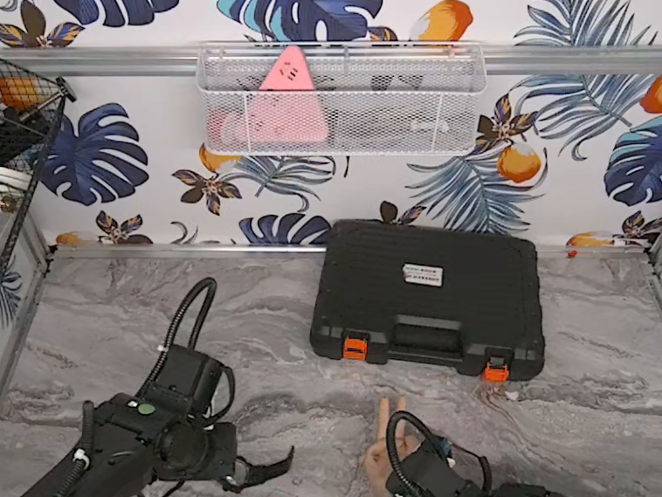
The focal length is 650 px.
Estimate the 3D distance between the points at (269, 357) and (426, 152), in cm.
41.2
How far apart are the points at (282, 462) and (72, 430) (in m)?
0.35
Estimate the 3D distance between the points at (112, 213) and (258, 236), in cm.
27.8
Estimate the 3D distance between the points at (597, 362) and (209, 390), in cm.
69.7
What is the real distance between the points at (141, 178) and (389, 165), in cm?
44.0
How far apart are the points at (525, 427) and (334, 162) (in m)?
0.54
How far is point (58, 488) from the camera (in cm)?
51.6
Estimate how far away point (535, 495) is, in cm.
62.1
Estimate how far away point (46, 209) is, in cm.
122.4
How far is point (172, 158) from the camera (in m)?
1.13
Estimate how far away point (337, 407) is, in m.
1.03
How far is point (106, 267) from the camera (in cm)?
121.8
